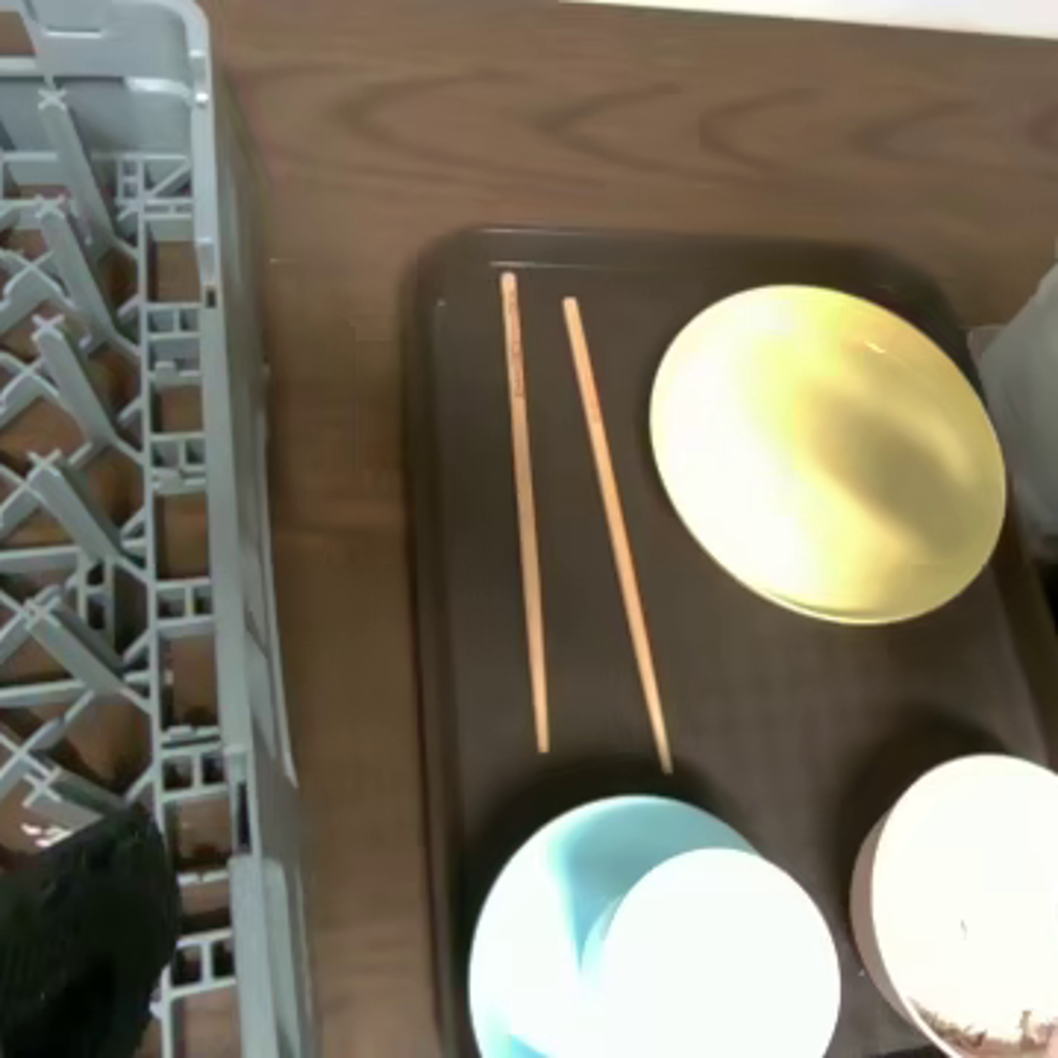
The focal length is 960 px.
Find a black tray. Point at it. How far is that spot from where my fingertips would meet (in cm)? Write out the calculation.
Where the fingertips would meet: at (602, 867), depth ≈ 9.5 cm
Black tray: at (818, 709), depth ≈ 43.0 cm
Ahead = object depth - fingertip depth = 43.0 - 9.5 = 33.5 cm
Right of the fingertips ≈ 9.4 cm
Down from the fingertips ≈ 4.7 cm
Distance = sqrt(ahead^2 + right^2 + down^2) = sqrt(33.5^2 + 9.4^2 + 4.7^2) = 35.1 cm
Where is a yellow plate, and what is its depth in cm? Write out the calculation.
Position in the image: (824, 439)
Opposite edges: (658, 370), (995, 538)
Span in the image = sqrt((995 - 658)^2 + (538 - 370)^2) = 377 px
Real span ≈ 18.6 cm
Depth = focal length * real span / span in the image = 960 * 18.6 / 377 = 47.4 cm
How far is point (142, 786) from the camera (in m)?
0.353
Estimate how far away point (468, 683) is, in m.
0.403
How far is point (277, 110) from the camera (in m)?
0.504
